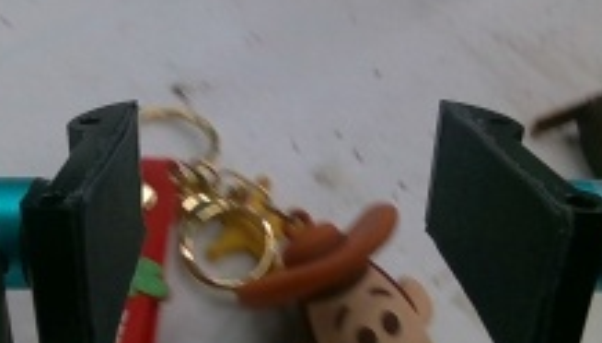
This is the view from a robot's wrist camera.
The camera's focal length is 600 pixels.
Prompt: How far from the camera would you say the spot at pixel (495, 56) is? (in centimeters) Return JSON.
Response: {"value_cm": 25.1}

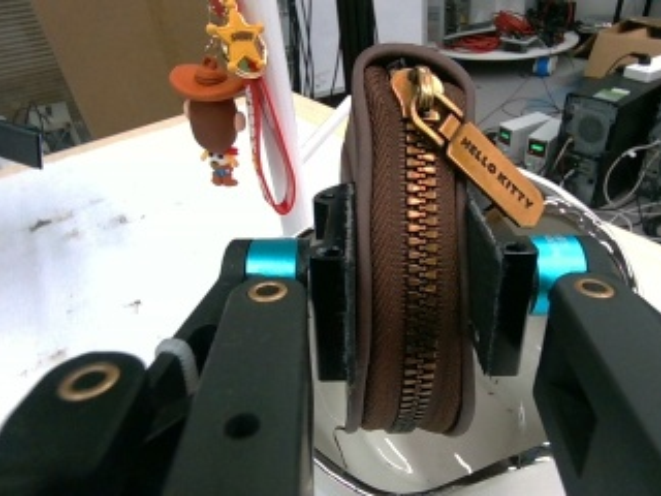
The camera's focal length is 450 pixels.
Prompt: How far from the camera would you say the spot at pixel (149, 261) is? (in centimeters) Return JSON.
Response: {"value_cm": 34.3}

